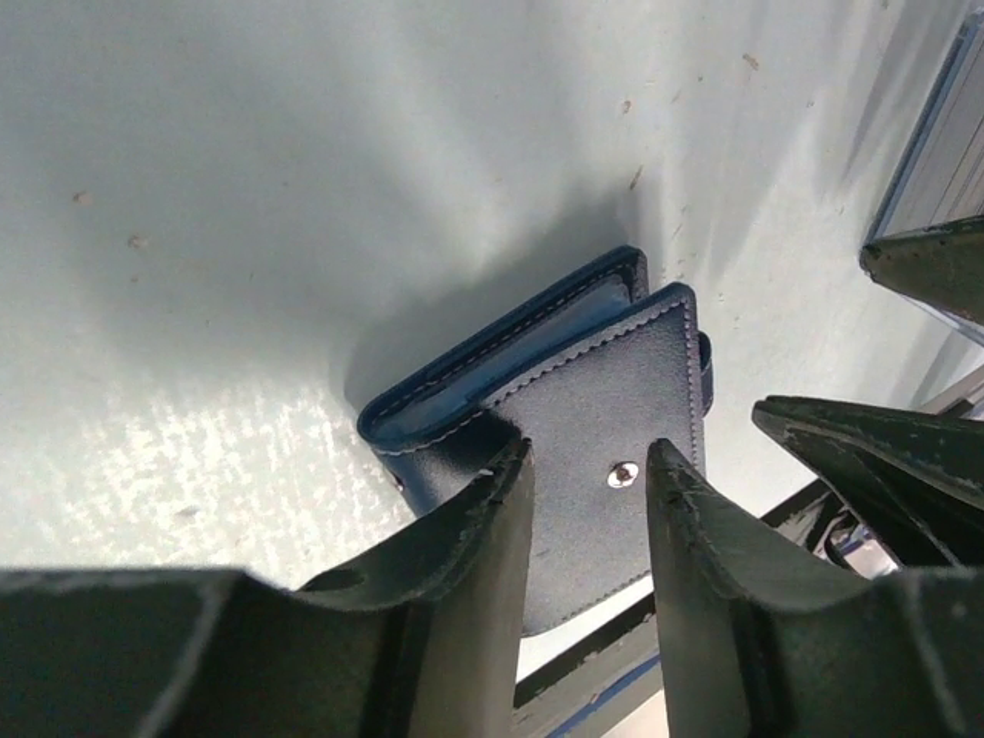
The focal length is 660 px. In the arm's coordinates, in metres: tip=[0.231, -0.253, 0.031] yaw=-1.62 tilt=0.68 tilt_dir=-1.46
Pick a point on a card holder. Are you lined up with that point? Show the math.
Card holder: at (580, 375)
Where the gripper would land, going straight down: (562, 432)
Gap right in the image ≈ 0.006 m
Gap up in the image ≈ 0.014 m
Image right, in the arm's axes = (cos(yaw), sin(yaw)) = (cos(-1.62), sin(-1.62)) = (-0.049, -0.999)
Image up, in the arm's axes = (-sin(yaw), cos(yaw)) = (0.999, -0.049)
Move = gap right × image right + gap up × image up = 0.006 × (-0.049, -0.999) + 0.014 × (0.999, -0.049) = (0.014, -0.007) m
New position = tip + move = (0.231, -0.253) + (0.014, -0.007) = (0.245, -0.260) m
Length of the move = √(0.014² + (-0.007)²) = 0.016 m
Lined up (within 0.02 m)? 0.016 < 0.02, so yes
